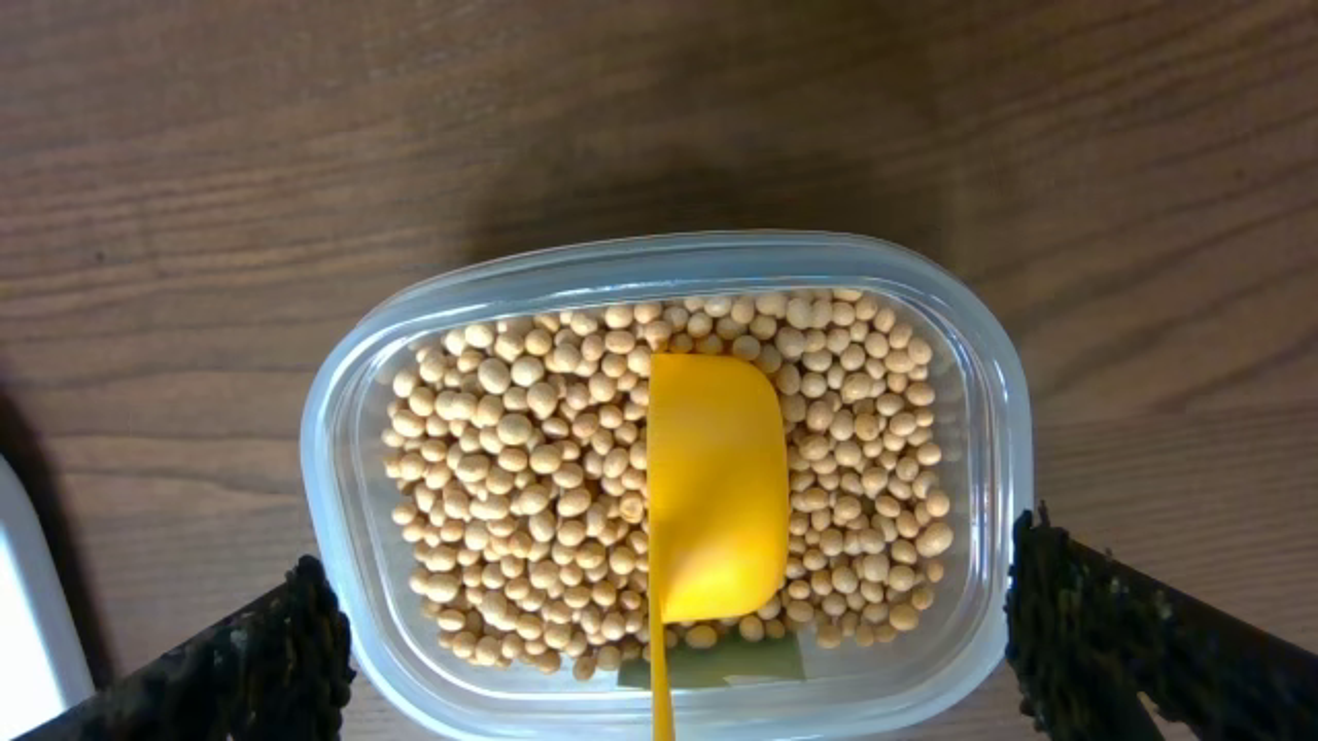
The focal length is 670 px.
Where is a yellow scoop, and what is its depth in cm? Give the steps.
Position in the image: (719, 484)
Edge pixels: (649, 546), (785, 546)
Size in pixels = 785 − 649 = 136 px
Actual size ≈ 3.1 cm
Depth = focal length × actual size / size in pixels = 670 × 3.1 / 136 = 15.3 cm
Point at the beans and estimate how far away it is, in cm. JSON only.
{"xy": [517, 495], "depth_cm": 16.3}
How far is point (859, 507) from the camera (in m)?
0.17
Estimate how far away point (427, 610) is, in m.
0.17
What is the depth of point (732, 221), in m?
0.20
